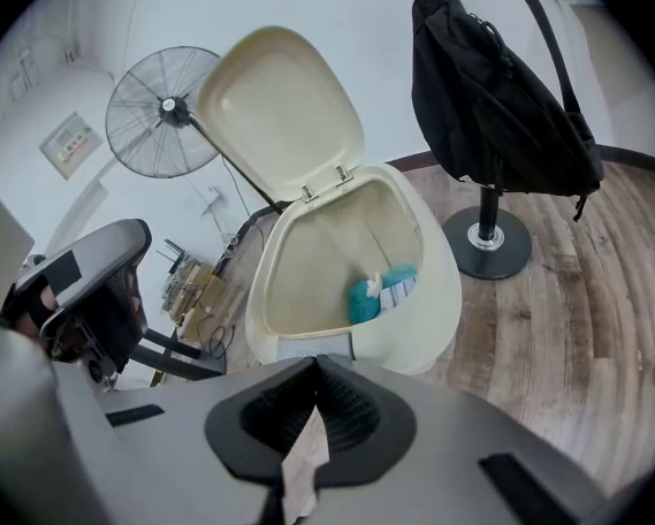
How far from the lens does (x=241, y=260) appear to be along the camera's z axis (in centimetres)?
158.6

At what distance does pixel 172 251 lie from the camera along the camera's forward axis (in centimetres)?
140.2

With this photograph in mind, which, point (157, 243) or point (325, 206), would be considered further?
point (157, 243)

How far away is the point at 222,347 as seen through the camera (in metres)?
0.988

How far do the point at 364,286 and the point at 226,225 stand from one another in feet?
6.271

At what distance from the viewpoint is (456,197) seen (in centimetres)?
70.0

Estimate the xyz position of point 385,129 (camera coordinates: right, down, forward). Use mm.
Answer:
(329, -745, 847)

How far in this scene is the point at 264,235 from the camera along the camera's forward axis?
63.91 inches

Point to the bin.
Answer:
(433, 309)

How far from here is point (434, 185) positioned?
0.814 metres

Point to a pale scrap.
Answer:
(303, 463)

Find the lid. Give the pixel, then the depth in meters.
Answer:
(279,112), 0.210 meters

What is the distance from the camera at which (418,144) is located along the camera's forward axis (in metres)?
0.842

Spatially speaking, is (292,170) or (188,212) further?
(188,212)

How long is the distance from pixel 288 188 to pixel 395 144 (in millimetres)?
942

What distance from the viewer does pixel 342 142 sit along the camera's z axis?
245 millimetres

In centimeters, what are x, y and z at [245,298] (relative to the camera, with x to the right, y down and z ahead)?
(-59.6, 26.2, 118.6)

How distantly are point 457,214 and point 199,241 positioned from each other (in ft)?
7.025

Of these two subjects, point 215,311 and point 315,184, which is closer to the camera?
point 315,184

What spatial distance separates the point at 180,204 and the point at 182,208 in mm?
54
